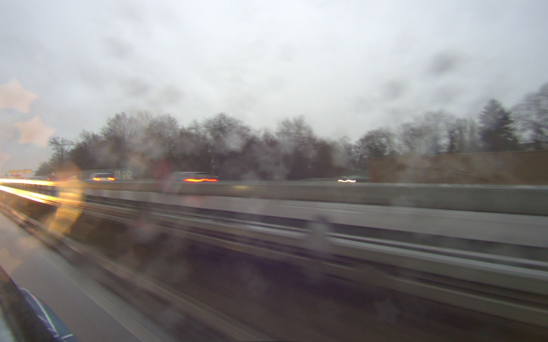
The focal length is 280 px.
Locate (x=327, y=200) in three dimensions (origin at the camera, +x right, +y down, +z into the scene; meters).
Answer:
(0.58, 0.30, 2.85)

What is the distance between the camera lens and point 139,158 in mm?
48828

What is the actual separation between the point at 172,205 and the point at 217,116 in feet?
159

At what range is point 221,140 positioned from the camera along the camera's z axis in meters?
48.5

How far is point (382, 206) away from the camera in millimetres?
2594

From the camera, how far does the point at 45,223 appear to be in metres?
8.67

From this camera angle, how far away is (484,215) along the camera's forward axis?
1.97 m

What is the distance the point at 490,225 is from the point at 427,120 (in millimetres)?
69355

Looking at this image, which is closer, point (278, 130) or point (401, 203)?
point (401, 203)

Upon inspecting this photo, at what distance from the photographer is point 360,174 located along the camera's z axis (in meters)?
2.68

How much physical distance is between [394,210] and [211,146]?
175 feet

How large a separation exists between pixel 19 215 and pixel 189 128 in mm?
39317

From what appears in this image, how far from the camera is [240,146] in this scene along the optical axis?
50.1m

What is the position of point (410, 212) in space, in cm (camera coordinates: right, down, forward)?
(112, 33, 226)

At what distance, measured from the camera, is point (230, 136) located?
50668mm

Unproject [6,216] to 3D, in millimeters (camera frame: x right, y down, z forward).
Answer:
(-9983, 1713, 10788)

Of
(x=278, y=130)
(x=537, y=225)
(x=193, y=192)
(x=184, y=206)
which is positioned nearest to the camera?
(x=537, y=225)

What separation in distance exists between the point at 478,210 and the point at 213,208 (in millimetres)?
9962

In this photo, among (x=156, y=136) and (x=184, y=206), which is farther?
(x=156, y=136)

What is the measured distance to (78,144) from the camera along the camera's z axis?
6905cm

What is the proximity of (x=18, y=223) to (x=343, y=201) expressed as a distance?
36.2 ft

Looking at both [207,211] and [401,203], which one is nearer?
[401,203]

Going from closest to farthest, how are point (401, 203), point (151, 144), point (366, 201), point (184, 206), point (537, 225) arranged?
point (537, 225)
point (401, 203)
point (366, 201)
point (184, 206)
point (151, 144)
